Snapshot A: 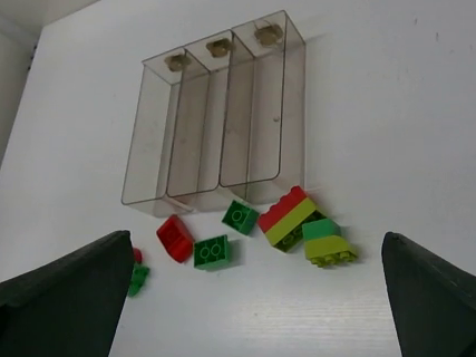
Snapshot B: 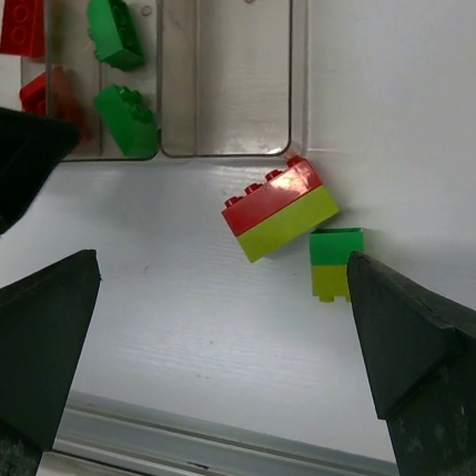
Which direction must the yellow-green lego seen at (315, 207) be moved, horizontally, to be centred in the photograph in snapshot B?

Left.

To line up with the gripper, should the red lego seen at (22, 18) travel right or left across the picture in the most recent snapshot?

Right.

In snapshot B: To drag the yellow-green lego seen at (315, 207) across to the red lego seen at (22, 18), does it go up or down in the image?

Up.

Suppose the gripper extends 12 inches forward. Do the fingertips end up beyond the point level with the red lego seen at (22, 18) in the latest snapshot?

Yep.

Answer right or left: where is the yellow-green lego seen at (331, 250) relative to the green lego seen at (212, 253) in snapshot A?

Right.

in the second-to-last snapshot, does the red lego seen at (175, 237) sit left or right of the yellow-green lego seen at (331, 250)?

Left.

